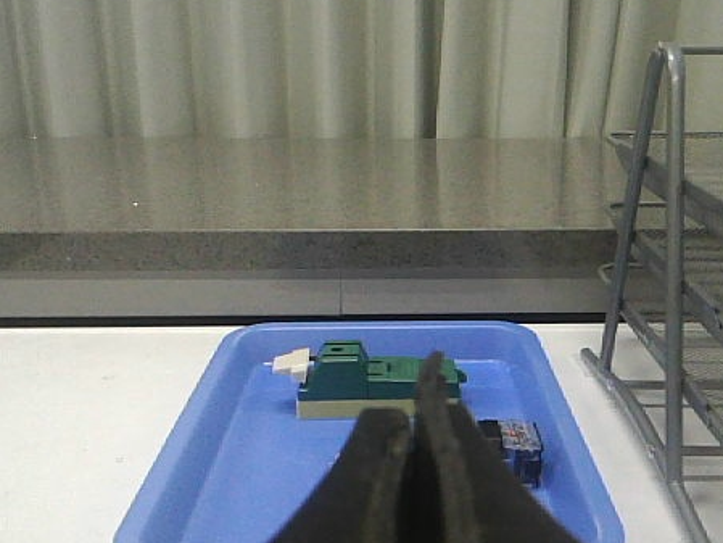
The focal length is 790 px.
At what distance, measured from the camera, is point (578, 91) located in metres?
1.250

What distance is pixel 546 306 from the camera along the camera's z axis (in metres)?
0.763

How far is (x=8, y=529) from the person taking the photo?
0.479m

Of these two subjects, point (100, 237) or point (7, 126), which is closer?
point (100, 237)

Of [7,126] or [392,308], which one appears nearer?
[392,308]

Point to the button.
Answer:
(511, 447)

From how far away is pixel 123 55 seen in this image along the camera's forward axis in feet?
4.235

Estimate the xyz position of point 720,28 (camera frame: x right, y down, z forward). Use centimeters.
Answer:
(56.6, -38.3, 122.1)

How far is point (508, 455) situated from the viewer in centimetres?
47.9

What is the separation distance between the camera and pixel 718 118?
1256 millimetres

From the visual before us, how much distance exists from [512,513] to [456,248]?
0.667 metres

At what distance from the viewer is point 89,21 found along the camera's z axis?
1288 millimetres

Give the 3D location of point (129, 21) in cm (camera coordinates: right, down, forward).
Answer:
(-35.8, -38.7, 126.2)

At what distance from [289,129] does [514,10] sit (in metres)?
0.407

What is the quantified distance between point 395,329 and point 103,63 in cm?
86.6

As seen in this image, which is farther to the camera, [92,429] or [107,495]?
[92,429]

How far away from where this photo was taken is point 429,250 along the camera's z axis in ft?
2.450

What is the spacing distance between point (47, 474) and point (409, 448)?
1.591 feet
